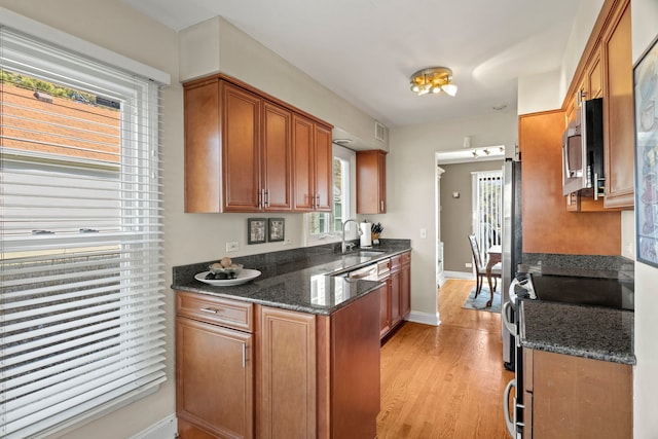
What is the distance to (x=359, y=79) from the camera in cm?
297

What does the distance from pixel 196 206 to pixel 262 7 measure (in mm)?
1280

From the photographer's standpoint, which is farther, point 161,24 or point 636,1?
point 161,24

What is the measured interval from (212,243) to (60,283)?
92 centimetres

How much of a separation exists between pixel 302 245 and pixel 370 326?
1504 mm

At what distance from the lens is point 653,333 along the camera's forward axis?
0.91 meters

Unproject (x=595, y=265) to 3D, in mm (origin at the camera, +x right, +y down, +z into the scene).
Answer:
(2106, 365, 2584)

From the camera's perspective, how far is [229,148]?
2113 millimetres

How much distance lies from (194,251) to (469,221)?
5.99m

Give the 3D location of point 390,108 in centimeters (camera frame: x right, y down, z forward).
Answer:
(70, -127, 374)

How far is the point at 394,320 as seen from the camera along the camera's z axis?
3791 millimetres

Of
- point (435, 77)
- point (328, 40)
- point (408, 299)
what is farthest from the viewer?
point (408, 299)

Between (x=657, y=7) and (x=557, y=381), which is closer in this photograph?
(x=657, y=7)

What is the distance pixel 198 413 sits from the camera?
6.58 ft

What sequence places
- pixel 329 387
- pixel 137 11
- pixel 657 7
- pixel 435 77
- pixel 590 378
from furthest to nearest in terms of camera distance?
pixel 435 77 > pixel 137 11 > pixel 329 387 > pixel 590 378 > pixel 657 7

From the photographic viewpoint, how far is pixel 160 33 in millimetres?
2061

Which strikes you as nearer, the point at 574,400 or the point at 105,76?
the point at 574,400

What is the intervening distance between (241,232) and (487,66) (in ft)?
7.99

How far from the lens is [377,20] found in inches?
81.5

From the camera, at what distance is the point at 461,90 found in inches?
126

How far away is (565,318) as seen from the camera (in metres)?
1.45

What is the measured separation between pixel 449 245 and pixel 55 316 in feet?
21.9

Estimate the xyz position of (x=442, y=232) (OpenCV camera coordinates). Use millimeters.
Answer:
(2465, 290, 7102)
